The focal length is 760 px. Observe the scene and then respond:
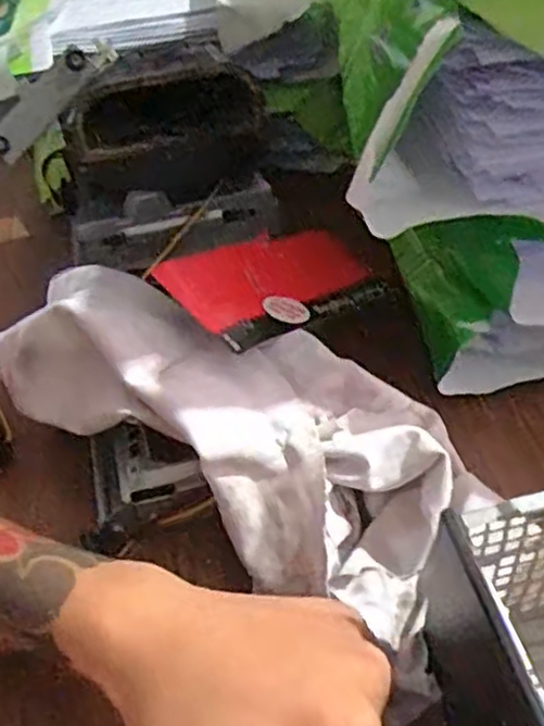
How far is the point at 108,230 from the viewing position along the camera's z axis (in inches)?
19.17

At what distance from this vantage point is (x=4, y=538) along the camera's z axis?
31.0 cm

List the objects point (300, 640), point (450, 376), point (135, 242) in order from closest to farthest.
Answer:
point (300, 640), point (450, 376), point (135, 242)

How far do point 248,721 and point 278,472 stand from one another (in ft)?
0.396

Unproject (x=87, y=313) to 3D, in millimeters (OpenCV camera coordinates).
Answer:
(-93, -25, 382)

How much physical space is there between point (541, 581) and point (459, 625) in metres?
0.037

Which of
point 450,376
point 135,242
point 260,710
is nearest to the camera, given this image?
point 260,710

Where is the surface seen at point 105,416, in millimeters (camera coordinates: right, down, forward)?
(-80, 26, 365)

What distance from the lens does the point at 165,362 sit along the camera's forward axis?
0.371 metres

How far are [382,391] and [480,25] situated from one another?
0.543 ft

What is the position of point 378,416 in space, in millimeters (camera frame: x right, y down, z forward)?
(50, 26, 366)

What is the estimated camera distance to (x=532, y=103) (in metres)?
0.356

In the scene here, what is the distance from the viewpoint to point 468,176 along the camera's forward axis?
0.381 m

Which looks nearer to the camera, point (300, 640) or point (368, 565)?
point (300, 640)

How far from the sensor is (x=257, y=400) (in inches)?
13.87

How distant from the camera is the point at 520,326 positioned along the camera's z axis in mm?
395

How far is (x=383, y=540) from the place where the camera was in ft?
1.153

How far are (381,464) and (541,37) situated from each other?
7.71 inches

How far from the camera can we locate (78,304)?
0.391 m

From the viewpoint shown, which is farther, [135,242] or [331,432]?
[135,242]

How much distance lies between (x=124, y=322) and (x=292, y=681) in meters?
0.203

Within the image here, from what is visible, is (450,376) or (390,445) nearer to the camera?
(390,445)

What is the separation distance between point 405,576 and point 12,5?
1.878 feet
